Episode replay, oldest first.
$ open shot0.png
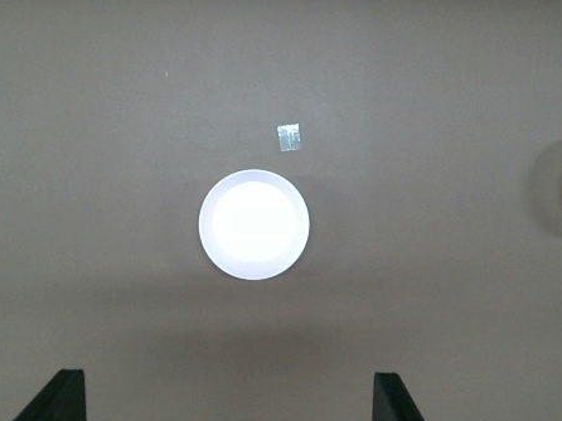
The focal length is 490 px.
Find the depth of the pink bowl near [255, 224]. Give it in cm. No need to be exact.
57
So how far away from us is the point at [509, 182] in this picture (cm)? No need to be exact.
58
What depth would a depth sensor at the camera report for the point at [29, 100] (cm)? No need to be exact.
55
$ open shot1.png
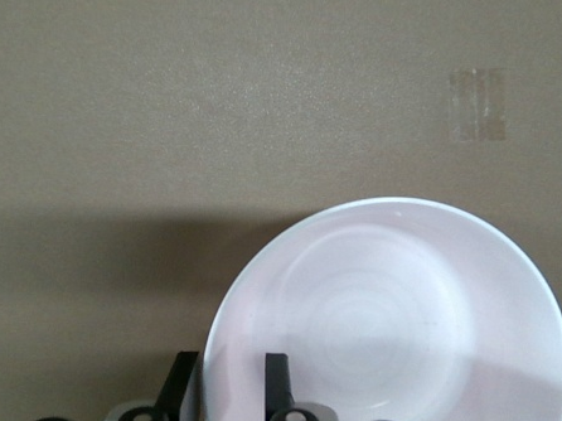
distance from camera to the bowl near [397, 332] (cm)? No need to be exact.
19
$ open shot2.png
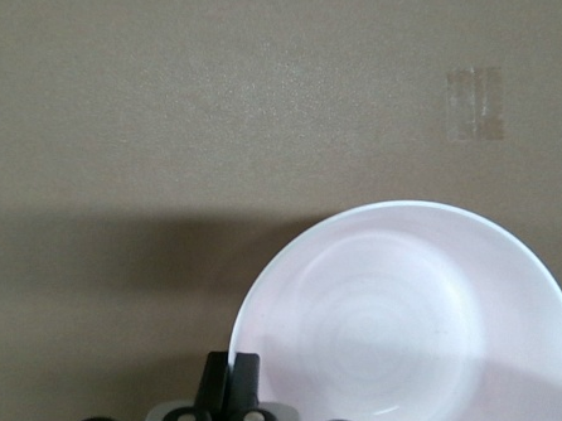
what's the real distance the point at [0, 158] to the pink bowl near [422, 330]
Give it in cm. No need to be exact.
18
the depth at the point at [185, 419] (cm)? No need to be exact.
12
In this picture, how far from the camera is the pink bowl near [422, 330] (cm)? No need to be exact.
19
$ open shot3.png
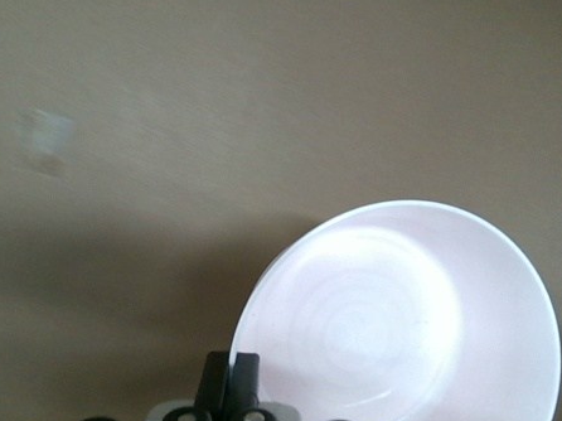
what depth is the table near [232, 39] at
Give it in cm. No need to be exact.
24
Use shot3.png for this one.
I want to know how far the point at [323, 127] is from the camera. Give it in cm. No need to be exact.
26
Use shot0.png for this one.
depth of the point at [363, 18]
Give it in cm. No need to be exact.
56
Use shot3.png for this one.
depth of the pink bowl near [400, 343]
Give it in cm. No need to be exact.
19
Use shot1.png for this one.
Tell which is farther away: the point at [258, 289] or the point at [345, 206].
point at [258, 289]
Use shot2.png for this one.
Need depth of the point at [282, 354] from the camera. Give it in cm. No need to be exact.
19
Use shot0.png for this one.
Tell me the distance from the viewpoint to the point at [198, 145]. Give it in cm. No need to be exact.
56
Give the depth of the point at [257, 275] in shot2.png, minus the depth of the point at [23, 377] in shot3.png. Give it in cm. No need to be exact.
-3
